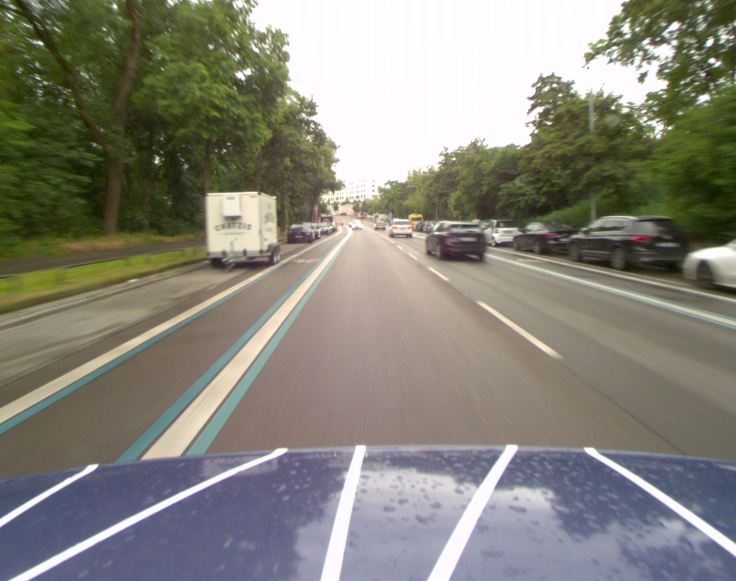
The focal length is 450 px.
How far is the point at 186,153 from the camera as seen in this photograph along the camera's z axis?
26228mm

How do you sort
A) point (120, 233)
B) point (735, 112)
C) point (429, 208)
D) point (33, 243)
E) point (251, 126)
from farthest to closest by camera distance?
1. point (429, 208)
2. point (120, 233)
3. point (251, 126)
4. point (33, 243)
5. point (735, 112)

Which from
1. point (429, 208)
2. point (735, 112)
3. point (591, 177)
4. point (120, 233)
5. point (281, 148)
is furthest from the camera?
point (429, 208)

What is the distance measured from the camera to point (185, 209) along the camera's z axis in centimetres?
3123

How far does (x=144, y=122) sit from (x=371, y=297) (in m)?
24.9

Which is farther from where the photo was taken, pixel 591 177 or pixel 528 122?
pixel 528 122

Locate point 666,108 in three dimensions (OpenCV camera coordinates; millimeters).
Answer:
(21158, -12923, 30447)

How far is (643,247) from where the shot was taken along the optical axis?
42.1ft

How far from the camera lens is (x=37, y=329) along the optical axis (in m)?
7.51

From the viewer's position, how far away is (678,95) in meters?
30.6

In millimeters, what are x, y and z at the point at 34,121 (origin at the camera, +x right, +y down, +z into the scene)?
(-15404, -7767, 19395)

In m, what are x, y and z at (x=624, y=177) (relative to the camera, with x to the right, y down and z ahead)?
(11.30, -5.05, 19.41)

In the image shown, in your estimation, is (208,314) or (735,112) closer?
(208,314)

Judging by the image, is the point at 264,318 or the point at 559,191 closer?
the point at 264,318

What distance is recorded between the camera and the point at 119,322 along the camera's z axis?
310 inches

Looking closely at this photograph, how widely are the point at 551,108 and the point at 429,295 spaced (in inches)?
1225

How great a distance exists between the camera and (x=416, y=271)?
44.2 feet

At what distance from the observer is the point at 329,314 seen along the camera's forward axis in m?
8.08

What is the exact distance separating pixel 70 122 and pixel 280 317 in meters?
19.0

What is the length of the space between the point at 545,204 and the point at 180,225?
84.4 ft

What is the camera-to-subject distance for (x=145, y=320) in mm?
8065

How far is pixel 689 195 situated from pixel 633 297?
298 inches

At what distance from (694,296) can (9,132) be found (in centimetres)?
2000
